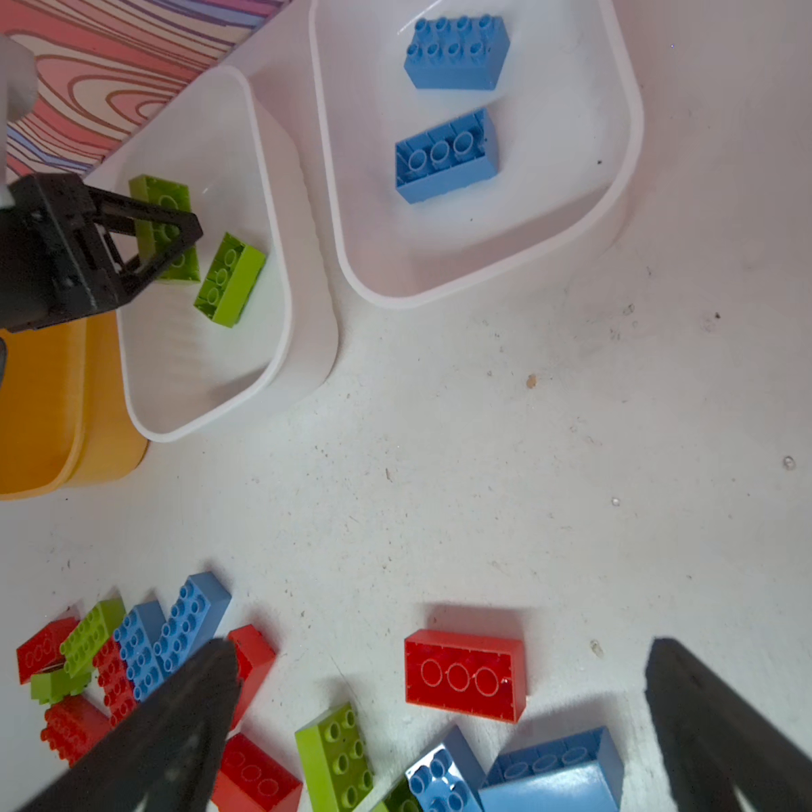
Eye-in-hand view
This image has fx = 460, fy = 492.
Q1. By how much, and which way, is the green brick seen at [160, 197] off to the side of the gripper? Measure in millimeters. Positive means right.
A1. -188

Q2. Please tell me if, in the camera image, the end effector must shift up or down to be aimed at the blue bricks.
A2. up

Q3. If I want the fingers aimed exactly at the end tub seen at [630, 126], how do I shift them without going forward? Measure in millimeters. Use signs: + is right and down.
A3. 85, -99

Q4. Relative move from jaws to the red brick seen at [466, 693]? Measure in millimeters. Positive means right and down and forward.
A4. 17, 149, 88

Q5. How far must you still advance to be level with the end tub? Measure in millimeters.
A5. 160

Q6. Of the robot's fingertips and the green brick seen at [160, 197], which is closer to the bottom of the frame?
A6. the robot's fingertips

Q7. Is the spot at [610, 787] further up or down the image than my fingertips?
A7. down

